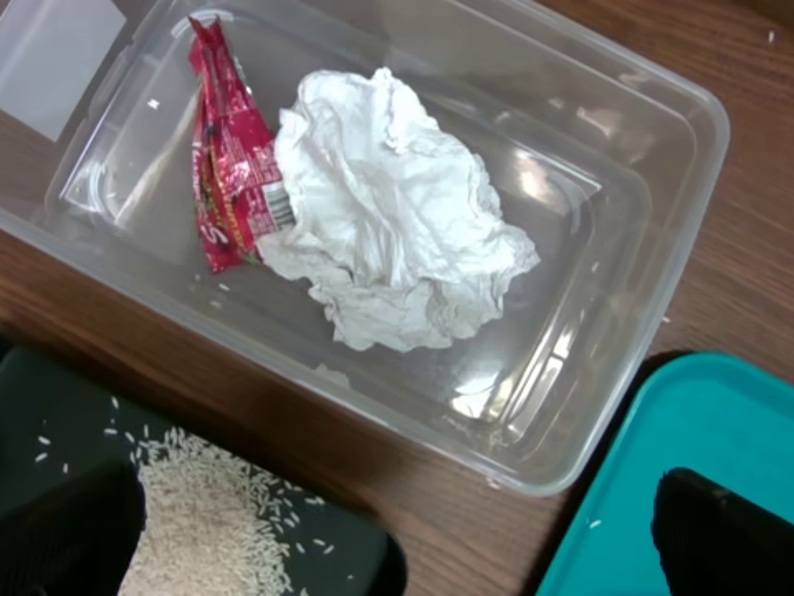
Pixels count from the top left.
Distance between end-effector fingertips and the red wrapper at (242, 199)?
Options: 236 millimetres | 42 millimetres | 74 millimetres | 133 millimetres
236 millimetres
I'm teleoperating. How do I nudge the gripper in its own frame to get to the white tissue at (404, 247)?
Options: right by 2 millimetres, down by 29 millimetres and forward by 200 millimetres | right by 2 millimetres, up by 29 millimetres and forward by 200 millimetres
right by 2 millimetres, down by 29 millimetres and forward by 200 millimetres
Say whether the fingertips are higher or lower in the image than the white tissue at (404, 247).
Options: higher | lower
lower
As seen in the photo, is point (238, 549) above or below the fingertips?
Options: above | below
below
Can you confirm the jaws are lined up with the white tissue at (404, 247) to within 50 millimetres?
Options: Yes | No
Yes
